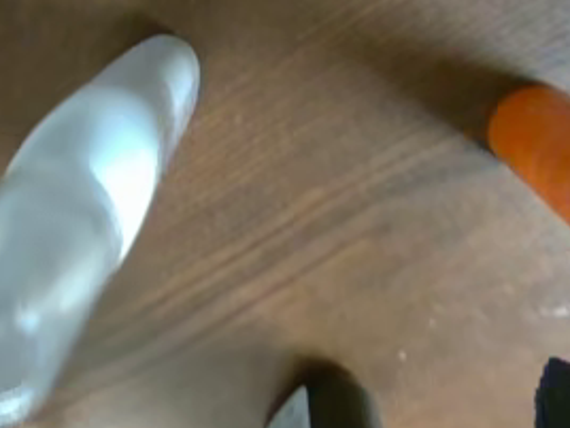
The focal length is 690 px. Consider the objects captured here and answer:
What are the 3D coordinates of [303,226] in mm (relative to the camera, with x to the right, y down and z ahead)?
(5, 4, 251)

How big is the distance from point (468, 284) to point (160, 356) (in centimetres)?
11.6

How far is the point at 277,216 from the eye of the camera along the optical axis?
0.249 metres

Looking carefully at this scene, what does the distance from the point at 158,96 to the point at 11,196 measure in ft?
0.154

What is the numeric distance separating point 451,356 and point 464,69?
0.106 metres

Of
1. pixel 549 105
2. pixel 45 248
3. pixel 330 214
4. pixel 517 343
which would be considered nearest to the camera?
pixel 45 248

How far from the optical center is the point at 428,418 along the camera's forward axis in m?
0.283

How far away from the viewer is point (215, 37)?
0.734 ft

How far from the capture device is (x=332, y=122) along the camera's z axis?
0.236 m

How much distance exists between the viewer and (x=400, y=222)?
0.251m

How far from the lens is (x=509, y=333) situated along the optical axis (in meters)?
0.269

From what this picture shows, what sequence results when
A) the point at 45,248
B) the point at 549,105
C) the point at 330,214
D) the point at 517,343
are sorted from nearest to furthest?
the point at 45,248
the point at 549,105
the point at 330,214
the point at 517,343

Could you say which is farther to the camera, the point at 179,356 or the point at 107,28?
the point at 179,356

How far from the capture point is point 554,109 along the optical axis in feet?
0.694

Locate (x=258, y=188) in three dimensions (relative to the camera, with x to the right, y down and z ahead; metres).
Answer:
(-0.010, -0.009, 0.245)

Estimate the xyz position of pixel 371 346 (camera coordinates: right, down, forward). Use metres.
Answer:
(0.030, 0.048, 0.270)

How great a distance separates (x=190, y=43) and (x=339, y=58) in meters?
0.049

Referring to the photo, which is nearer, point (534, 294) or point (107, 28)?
point (107, 28)

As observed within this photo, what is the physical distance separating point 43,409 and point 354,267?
141 millimetres

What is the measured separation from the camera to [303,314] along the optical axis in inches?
10.41

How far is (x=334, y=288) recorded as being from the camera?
0.854 feet

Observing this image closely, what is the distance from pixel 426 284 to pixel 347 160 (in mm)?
54

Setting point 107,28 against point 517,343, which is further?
point 517,343
